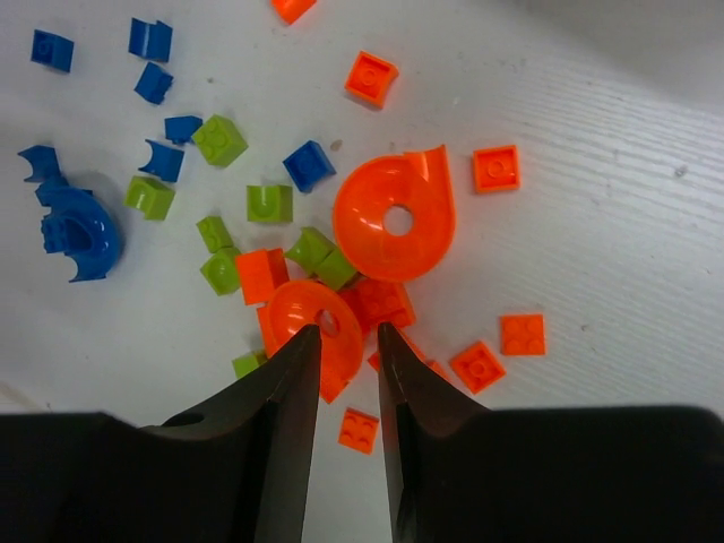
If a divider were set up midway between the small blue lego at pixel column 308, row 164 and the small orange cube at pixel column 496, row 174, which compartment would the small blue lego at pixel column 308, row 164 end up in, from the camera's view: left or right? left
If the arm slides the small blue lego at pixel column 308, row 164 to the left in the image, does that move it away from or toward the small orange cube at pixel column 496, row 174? away from
